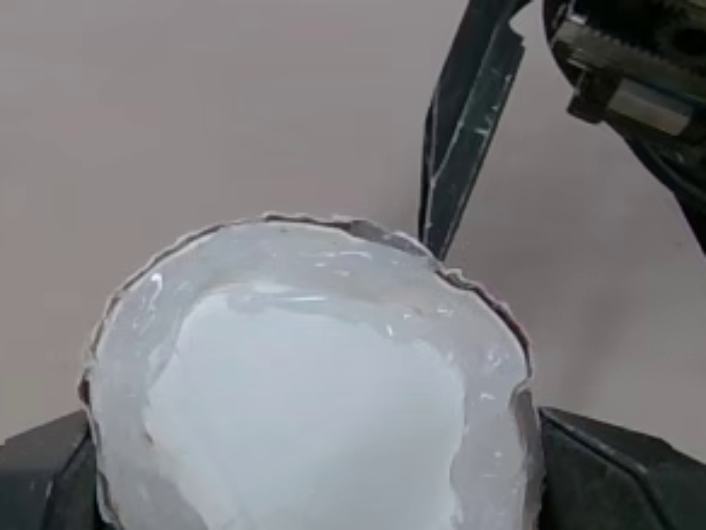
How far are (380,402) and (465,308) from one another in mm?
16

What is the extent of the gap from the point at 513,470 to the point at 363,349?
0.75 inches

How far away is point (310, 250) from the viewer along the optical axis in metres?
0.106

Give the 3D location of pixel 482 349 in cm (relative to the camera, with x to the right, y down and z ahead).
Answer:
(1.3, 0.9, 10.1)

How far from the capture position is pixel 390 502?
90 mm

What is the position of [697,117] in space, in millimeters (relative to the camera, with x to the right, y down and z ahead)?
(76, -32, 227)

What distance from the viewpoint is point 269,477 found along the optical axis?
88 mm

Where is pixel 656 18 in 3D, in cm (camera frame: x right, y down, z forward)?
(6.3, -5.2, 21.7)

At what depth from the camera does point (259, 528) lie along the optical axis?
0.281 ft

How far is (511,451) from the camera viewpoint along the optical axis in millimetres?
95

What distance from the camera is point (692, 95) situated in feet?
0.736

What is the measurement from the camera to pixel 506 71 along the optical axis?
20.1cm

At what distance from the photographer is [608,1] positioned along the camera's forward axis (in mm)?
218

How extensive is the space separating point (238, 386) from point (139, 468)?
0.013 metres

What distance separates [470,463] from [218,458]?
0.081 ft

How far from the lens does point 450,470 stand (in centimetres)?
9.3
